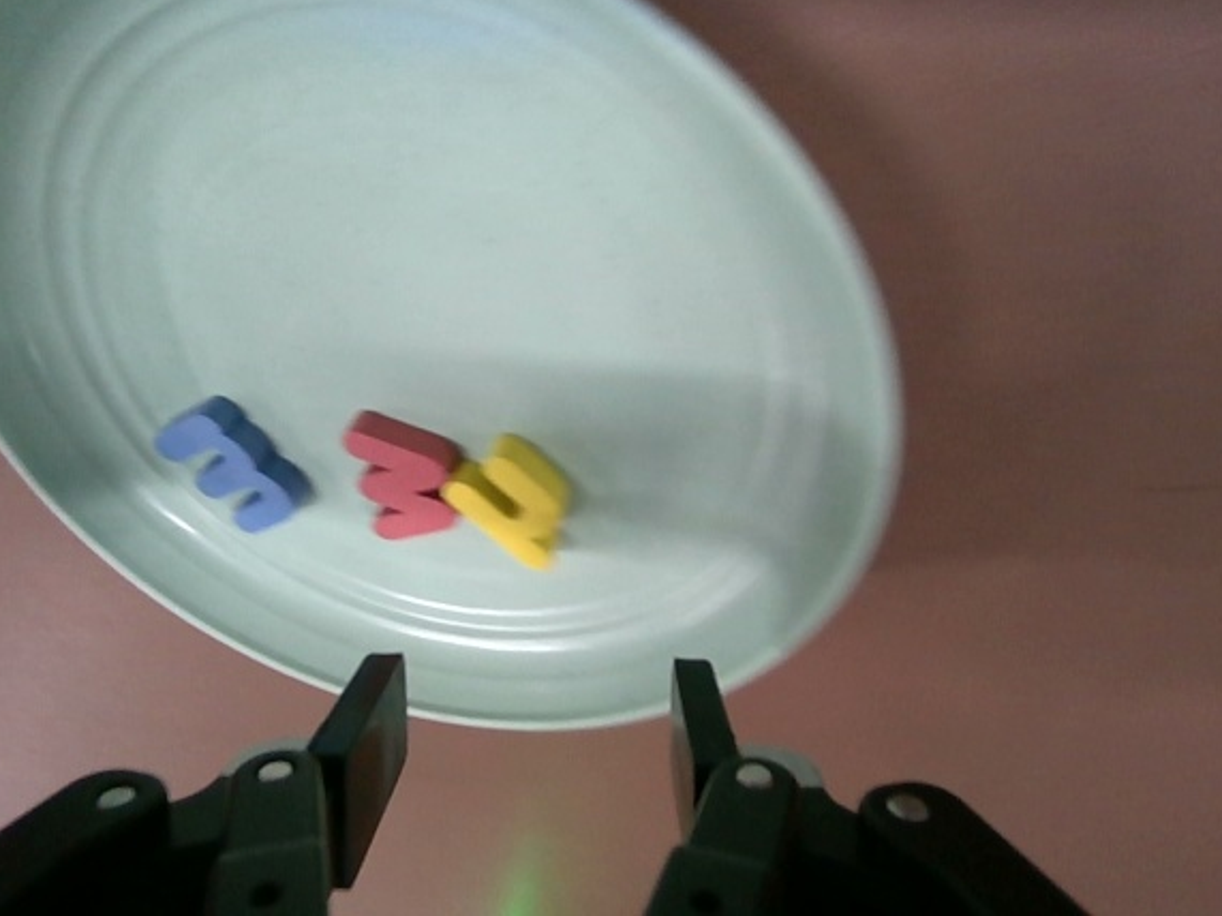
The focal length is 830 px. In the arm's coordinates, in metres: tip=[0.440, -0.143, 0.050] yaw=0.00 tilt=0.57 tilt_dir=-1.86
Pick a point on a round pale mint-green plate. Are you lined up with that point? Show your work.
Round pale mint-green plate: at (317, 157)
Where the gripper would land: (585, 535)
Gap right in the picture ~ -0.050 m
Gap up in the picture ~ 0.093 m
Picture right, in the arm's axes = (cos(yaw), sin(yaw)) = (cos(0.00), sin(0.00)) = (1.000, 0.000)
Picture up, in the arm's axes = (-sin(yaw), cos(yaw)) = (0.000, 1.000)
Move = gap right * picture right + gap up * picture up = -0.050 * (1.000, 0.000) + 0.093 * (0.000, 1.000) = (-0.050, 0.093) m
Target = tip + move = (0.440, -0.143) + (-0.050, 0.093) = (0.390, -0.050) m
Distance to move = sqrt((-0.050)**2 + 0.093**2) = 0.106 m
Lined up (within 0.02 m)? 0.106 >= 0.02, so no
